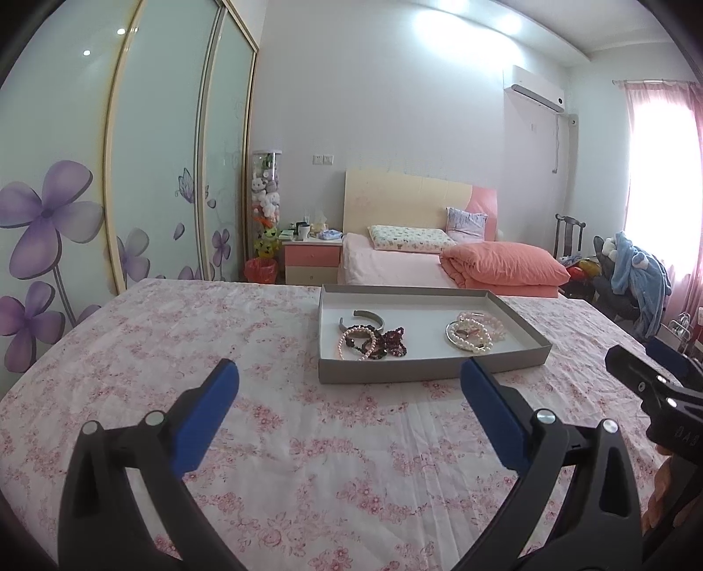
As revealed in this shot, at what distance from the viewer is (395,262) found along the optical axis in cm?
170.6

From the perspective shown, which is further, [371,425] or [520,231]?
[520,231]

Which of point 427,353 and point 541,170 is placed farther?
point 541,170

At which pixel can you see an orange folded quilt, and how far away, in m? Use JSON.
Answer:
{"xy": [501, 266], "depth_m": 1.223}

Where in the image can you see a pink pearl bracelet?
(357, 347)

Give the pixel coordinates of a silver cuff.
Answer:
(364, 319)

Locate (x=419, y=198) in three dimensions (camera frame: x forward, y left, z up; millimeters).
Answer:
(2233, -607, 772)

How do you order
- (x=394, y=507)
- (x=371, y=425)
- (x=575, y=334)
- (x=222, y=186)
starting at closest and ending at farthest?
1. (x=394, y=507)
2. (x=371, y=425)
3. (x=575, y=334)
4. (x=222, y=186)

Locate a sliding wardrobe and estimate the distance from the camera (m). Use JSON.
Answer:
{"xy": [132, 176], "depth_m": 0.749}

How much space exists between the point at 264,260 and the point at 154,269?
3.741ft

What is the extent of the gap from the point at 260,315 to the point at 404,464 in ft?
1.017

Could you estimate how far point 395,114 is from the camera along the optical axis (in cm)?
200.7

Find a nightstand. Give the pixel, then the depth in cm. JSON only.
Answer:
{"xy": [312, 259], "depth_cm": 208.6}

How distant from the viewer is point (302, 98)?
189.9 centimetres

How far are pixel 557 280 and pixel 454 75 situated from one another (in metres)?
2.083

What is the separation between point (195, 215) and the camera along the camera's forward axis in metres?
1.364

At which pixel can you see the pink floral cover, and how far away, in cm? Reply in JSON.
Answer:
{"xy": [176, 343], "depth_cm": 31.3}

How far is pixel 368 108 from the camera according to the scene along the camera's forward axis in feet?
6.482

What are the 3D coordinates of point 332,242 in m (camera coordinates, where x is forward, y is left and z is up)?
(2.068, 0.137, 0.343)

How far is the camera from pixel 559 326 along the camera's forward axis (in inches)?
16.62

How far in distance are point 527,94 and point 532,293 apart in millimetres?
2266

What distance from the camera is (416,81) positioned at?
1.873m

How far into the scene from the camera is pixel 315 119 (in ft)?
6.519
